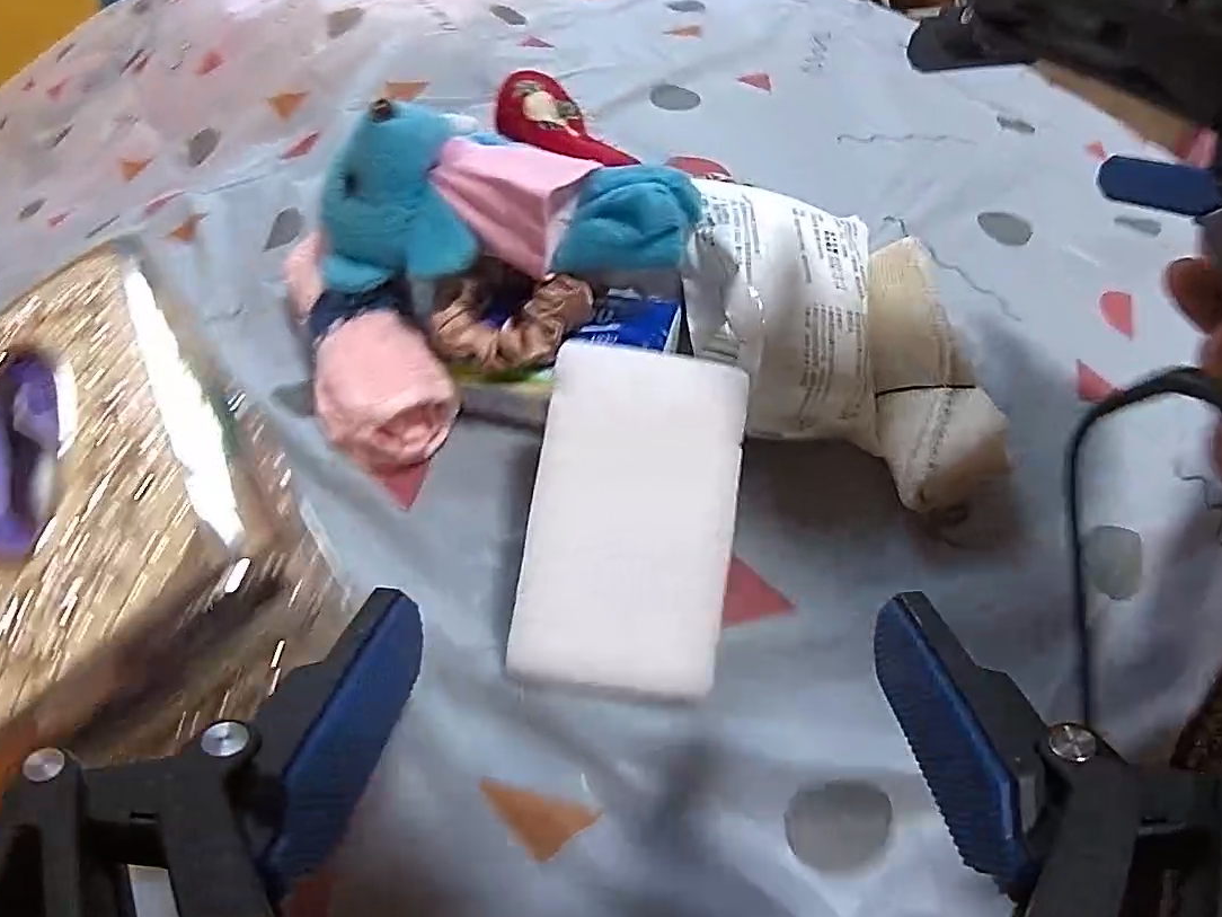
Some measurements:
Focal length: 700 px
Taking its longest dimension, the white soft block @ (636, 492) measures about 9.9 cm.
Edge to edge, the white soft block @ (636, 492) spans 5.8 cm.
